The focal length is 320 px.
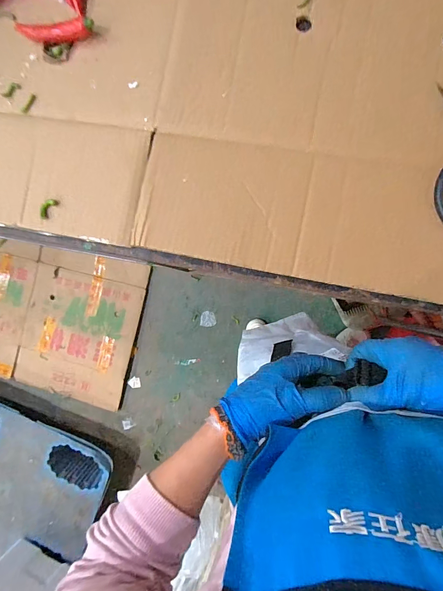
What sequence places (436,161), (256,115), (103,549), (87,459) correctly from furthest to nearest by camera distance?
1. (87,459)
2. (256,115)
3. (436,161)
4. (103,549)

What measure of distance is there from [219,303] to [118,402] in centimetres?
58.7

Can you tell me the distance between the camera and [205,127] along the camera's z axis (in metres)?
0.392

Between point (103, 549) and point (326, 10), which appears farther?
point (326, 10)

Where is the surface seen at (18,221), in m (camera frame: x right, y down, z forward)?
(-0.271, -0.098, 0.425)

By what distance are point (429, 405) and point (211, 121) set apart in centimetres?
38.4

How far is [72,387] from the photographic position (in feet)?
4.364

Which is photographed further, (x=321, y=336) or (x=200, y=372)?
(x=200, y=372)

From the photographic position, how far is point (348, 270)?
1.176 feet

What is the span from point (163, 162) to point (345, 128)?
0.720ft

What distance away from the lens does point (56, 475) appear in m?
1.200

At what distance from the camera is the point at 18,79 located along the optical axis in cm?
42.6

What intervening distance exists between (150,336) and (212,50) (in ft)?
3.427

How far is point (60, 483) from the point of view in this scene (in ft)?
3.928

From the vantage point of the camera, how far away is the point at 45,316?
133.2 centimetres

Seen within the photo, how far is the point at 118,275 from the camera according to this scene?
4.207ft

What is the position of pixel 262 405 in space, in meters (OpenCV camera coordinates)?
(0.040, 0.107, 0.312)

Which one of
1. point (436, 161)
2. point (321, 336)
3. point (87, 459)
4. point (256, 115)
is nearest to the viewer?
point (436, 161)

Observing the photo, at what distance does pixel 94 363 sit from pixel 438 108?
1321mm

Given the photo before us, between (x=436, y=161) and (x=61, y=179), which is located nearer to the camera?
(x=436, y=161)

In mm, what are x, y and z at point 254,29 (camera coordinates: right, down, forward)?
(39, -321, 385)

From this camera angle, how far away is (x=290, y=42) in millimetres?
381

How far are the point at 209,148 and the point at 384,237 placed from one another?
0.231 metres
